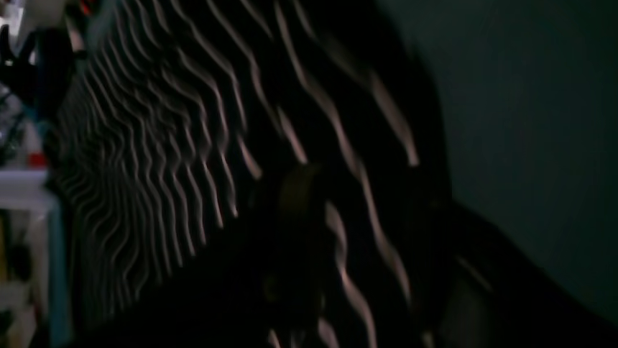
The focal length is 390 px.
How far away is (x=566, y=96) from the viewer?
0.13 meters

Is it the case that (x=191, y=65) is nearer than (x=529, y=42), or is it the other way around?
(x=529, y=42)

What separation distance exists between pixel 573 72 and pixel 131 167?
16.47 inches

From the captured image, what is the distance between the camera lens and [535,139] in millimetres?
138

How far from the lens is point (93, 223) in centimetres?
53.8

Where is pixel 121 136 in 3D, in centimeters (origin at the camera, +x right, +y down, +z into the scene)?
(-20.1, -3.9, 46.4)

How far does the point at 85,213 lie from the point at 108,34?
0.23 meters

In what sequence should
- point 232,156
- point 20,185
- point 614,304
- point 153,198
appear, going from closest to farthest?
point 614,304 < point 232,156 < point 153,198 < point 20,185

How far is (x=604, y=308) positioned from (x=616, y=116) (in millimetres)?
64

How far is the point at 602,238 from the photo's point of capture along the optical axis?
0.12m

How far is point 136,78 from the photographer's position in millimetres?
419

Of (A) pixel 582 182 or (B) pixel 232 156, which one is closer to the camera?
(A) pixel 582 182

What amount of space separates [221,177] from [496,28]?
0.663 ft

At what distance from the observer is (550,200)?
0.13m

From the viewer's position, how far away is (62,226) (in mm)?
656

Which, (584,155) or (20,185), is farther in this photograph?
(20,185)

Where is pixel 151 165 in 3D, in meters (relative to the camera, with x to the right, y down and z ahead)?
(-0.148, -0.007, 0.404)

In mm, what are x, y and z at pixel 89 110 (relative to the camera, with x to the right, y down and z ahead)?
(-276, -79, 552)

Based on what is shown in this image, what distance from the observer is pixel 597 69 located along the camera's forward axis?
126mm

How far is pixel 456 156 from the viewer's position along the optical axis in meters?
0.16

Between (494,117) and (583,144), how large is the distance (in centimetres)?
3.5

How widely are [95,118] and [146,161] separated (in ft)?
0.55

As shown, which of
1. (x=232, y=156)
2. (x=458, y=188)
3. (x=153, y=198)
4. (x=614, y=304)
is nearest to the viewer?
(x=614, y=304)
